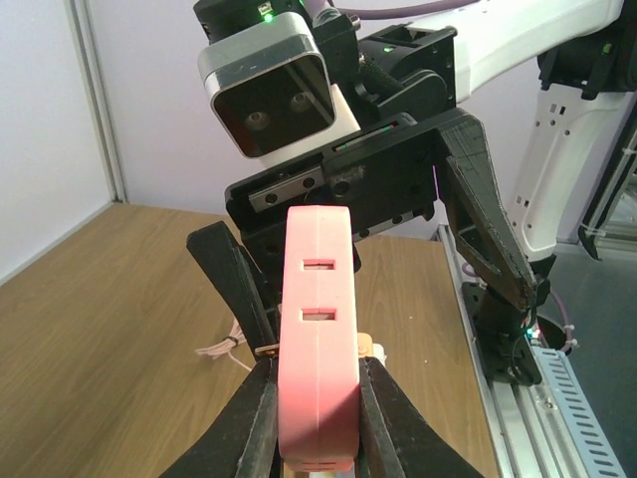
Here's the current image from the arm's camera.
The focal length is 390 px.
Q1. Depth estimate for the pink plug at (318, 340), please.
(a) 30.4 cm
(b) 8.1 cm
(c) 15.7 cm
(d) 58.6 cm
A1. (b)

Q2. What's the additional depth of the spot at (36, 163) compared with the spot at (129, 347)?
(a) 9.3 cm
(b) 16.2 cm
(c) 3.1 cm
(d) 5.3 cm
A2. (b)

Q3. In the actual world, the pink plug at (318, 340) is how far from the spot at (471, 338)?
(a) 32.9 cm
(b) 53.6 cm
(c) 20.2 cm
A3. (b)

Q4. Give me the depth of the spot at (471, 338).
(a) 100.5 cm
(b) 55.6 cm
A4. (b)

Q5. Less than 25 cm from the camera: is that where the spot at (512, 334) is?
(a) Yes
(b) No
A5. (b)

Q6. Need depth of the spot at (505, 257) from the camera.
(a) 37.8 cm
(b) 22.9 cm
(c) 62.3 cm
(d) 13.9 cm
A6. (d)

Q7. Which one's nearer, the spot at (585, 227) or the spot at (569, 127)?
(a) the spot at (585, 227)
(b) the spot at (569, 127)
A7. (b)

